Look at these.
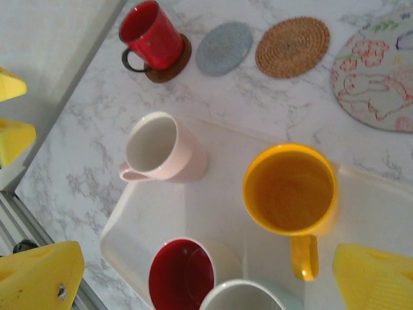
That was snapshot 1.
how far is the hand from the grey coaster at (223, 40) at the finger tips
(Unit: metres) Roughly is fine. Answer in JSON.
{"result_m": 0.43}
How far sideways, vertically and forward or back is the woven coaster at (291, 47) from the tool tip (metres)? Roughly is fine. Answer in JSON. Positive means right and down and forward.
{"right_m": 0.12, "down_m": -0.06, "forward_m": 0.34}
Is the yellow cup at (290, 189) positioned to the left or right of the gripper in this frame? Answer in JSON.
{"result": "right"}
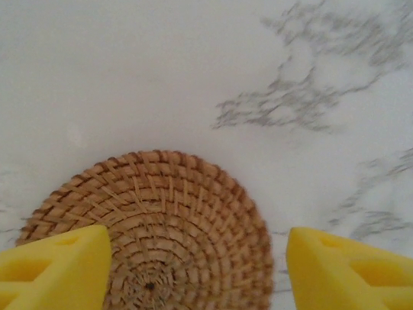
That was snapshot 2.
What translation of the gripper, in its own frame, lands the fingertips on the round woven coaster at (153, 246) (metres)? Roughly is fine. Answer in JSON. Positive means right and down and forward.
{"right_m": -0.02, "down_m": 0.02, "forward_m": 0.02}
